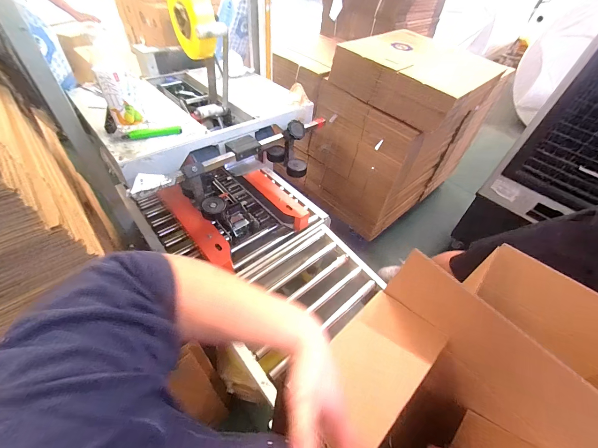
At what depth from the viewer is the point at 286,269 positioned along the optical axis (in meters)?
1.13

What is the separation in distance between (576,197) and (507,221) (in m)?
0.29

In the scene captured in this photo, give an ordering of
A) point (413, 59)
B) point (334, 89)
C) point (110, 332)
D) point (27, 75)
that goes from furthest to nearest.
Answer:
point (334, 89)
point (413, 59)
point (27, 75)
point (110, 332)

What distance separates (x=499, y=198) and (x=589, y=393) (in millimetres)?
1310

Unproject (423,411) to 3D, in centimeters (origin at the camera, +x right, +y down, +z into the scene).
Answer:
(32.5, 49.1, 69.3)

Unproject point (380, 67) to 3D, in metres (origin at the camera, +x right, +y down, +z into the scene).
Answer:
(0.333, -0.641, 1.088)

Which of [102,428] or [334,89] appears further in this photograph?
[334,89]

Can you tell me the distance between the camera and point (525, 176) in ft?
4.10

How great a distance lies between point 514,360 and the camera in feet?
1.24

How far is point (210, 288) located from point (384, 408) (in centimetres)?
29.2

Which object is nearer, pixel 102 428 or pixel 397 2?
pixel 102 428

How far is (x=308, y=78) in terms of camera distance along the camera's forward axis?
137.5 centimetres

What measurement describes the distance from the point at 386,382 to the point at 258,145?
0.71 m

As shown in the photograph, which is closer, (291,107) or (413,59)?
(291,107)

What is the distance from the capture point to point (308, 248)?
1.15 m

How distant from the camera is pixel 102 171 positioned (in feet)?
3.34

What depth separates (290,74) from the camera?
4.495 feet

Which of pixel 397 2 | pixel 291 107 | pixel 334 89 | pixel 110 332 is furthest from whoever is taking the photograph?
pixel 397 2

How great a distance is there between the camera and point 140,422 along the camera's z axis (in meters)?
0.16

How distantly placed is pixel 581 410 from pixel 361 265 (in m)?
0.78

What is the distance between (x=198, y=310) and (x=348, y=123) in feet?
4.24

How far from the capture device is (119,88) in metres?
0.66

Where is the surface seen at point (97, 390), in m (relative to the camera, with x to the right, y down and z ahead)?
(-0.116, 0.096, 0.154)
